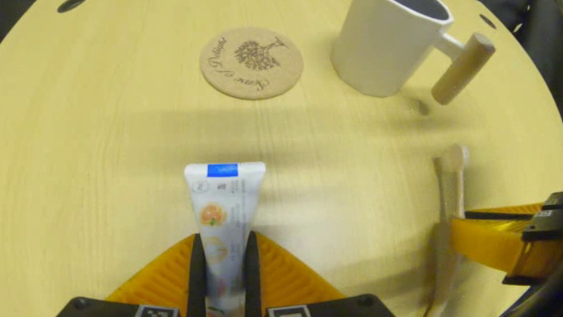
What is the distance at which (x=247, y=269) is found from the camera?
0.109m

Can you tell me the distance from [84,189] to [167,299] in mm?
125

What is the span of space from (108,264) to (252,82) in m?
0.187

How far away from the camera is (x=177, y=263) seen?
10.6 cm

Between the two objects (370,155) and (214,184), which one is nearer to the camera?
(214,184)

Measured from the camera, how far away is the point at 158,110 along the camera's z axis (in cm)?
17.5

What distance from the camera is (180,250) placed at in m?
0.118

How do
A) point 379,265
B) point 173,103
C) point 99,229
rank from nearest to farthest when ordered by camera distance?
point 99,229, point 379,265, point 173,103

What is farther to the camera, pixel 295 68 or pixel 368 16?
pixel 295 68

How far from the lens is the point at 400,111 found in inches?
8.12

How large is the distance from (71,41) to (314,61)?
0.285 m

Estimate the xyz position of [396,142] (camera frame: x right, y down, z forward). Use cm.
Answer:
(9.5, -1.1, 19.3)

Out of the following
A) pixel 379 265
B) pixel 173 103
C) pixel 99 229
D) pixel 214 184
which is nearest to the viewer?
pixel 214 184

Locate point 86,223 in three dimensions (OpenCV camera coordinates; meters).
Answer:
(-0.132, 0.058, 0.134)

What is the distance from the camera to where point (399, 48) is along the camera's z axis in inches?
5.75

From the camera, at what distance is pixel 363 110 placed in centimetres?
20.0

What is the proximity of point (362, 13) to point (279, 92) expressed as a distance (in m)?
0.095

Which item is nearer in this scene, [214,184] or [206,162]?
[214,184]

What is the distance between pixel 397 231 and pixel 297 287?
10.5 centimetres

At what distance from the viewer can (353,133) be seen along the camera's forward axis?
0.624ft

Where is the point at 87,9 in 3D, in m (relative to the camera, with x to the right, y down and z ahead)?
(-0.265, -0.243, 0.218)

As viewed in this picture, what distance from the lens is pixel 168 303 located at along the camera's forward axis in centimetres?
7.5

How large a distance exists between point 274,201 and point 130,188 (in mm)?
98
